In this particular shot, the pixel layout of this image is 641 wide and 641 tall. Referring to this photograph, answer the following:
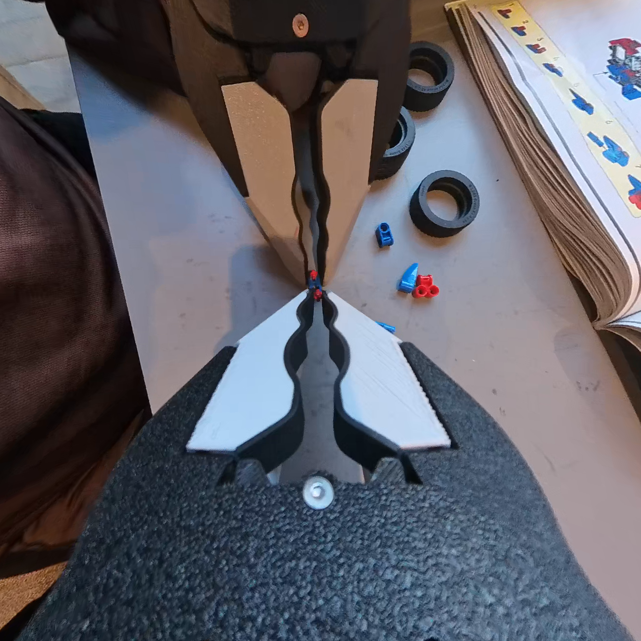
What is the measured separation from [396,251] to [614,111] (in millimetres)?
167

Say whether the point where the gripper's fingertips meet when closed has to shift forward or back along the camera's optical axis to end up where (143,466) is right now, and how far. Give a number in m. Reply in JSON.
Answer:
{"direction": "back", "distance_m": 0.093}

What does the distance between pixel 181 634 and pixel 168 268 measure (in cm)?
17.5

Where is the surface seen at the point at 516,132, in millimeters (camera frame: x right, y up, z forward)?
(139, 134, 191)

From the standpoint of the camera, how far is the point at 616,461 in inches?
7.01

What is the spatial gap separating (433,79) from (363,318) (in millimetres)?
214

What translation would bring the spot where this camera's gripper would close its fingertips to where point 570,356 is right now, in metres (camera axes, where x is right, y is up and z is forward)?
(0.172, -0.039, 0.032)

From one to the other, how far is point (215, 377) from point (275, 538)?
4.8cm

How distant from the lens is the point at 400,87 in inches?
4.55

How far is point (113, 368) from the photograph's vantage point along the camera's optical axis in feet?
0.633

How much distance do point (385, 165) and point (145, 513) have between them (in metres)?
0.200

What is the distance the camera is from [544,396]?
0.180m

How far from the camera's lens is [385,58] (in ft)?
0.358

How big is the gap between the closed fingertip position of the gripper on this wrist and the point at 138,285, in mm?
116

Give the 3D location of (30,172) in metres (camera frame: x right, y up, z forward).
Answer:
(-0.176, 0.090, 0.163)

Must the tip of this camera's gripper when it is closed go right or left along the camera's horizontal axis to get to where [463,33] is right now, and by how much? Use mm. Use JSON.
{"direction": "right", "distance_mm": 108}

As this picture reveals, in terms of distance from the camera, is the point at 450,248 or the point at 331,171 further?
the point at 450,248

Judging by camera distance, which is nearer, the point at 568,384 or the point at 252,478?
the point at 252,478

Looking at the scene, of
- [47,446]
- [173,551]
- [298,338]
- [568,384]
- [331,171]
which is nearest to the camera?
[173,551]

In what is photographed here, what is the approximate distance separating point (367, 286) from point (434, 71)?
171mm

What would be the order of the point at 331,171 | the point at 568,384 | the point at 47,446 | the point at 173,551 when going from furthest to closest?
the point at 568,384 → the point at 47,446 → the point at 331,171 → the point at 173,551

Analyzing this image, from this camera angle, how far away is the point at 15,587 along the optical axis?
721mm

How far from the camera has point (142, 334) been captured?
167 millimetres

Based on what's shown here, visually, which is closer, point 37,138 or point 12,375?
point 12,375

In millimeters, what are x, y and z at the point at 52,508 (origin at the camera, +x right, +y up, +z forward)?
(-223, -156, 223)

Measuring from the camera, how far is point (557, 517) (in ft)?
0.561

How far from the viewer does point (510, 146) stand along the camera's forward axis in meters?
0.197
